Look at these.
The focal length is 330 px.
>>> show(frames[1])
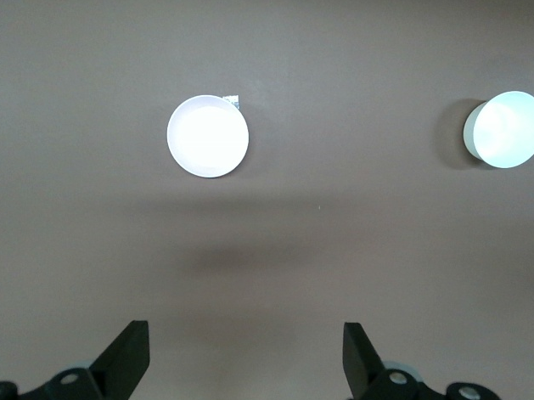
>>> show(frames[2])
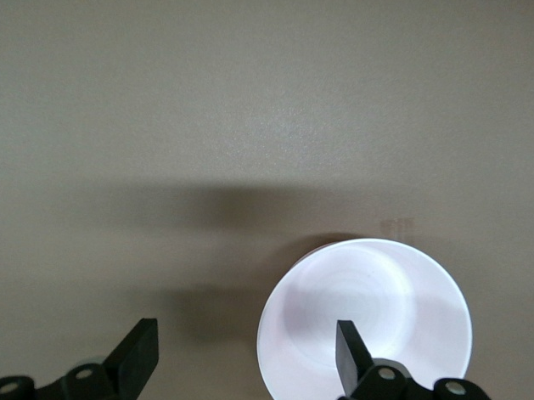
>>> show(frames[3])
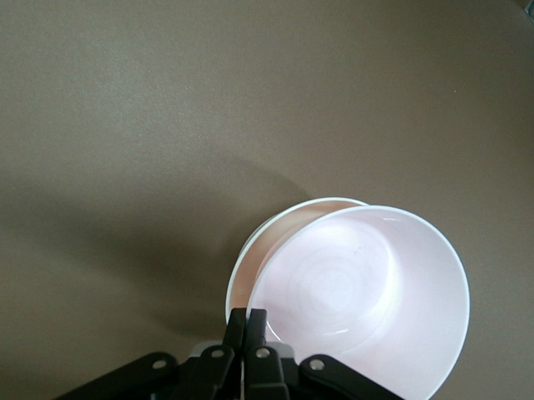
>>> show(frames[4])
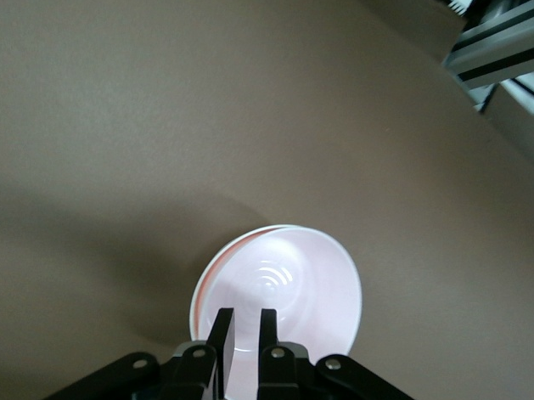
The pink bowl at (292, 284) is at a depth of 10 inches.
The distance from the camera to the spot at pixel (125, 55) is 9 inches.
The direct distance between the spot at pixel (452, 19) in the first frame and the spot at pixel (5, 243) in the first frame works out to 32 inches.
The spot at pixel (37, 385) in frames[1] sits 23 inches from the camera.
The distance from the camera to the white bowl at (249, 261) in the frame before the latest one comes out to 8 inches.
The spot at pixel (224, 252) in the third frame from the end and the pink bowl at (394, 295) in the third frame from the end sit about 5 inches from each other.
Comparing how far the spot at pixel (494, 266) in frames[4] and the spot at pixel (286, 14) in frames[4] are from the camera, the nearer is the spot at pixel (286, 14) in frames[4].
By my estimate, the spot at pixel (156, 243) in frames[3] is 8 inches from the camera.
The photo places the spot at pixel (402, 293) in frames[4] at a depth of 12 inches.
